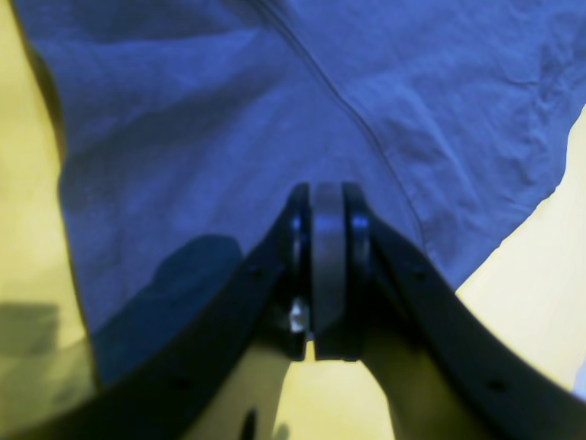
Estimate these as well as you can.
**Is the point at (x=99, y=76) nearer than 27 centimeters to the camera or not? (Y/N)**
Y

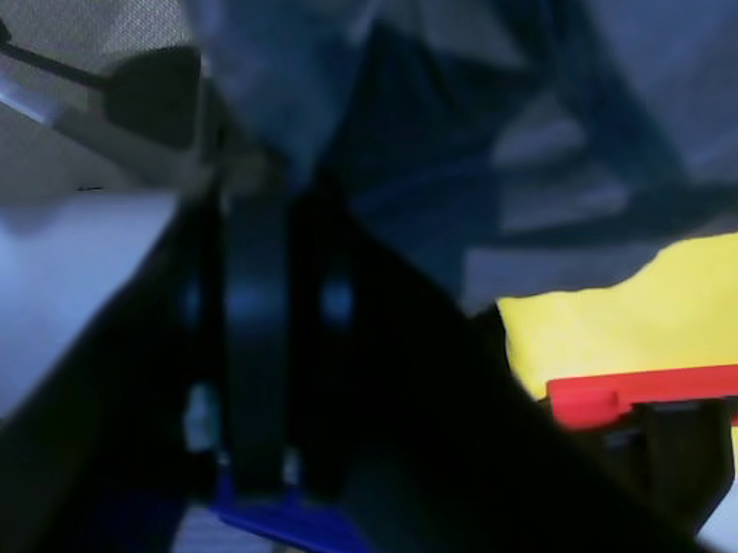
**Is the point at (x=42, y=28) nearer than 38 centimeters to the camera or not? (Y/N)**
N

